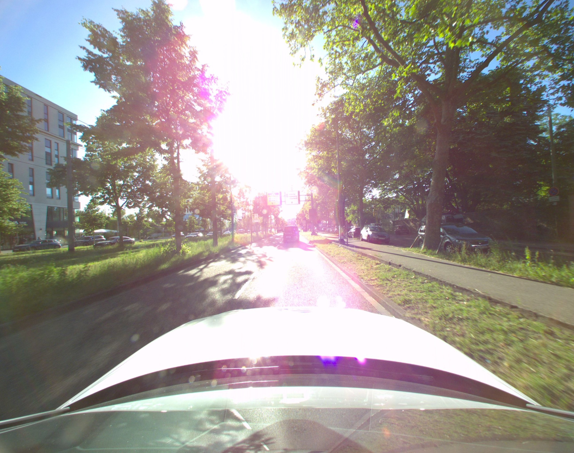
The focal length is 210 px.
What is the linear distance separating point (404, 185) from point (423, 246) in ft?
101

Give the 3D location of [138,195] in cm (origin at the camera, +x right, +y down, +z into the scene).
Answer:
(-1588, -303, 2243)

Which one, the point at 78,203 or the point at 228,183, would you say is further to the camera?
the point at 78,203

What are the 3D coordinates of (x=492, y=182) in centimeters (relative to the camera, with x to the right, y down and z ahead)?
(2095, -440, 2230)

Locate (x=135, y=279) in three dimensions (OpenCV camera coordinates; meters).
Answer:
(-4.51, 1.54, 6.22)

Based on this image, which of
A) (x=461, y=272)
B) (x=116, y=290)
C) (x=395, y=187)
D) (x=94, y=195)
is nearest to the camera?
(x=116, y=290)

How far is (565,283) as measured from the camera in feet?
14.4

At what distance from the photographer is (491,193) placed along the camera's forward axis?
843 inches

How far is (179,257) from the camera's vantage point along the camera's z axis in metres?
9.67

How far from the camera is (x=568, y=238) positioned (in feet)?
45.3

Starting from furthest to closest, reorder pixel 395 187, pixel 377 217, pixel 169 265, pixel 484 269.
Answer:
pixel 377 217, pixel 395 187, pixel 169 265, pixel 484 269

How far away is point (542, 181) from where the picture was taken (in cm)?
1924

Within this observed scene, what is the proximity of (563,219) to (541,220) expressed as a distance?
4.48 ft

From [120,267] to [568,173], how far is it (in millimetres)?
31764

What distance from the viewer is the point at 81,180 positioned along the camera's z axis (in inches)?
727

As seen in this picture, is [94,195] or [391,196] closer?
[94,195]

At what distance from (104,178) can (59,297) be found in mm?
20027

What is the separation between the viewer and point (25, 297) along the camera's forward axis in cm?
409

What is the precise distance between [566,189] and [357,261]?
2230 cm

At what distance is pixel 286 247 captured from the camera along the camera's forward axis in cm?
1692

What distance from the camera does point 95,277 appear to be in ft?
19.4

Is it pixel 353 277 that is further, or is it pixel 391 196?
pixel 391 196

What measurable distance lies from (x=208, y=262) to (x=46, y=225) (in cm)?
4594
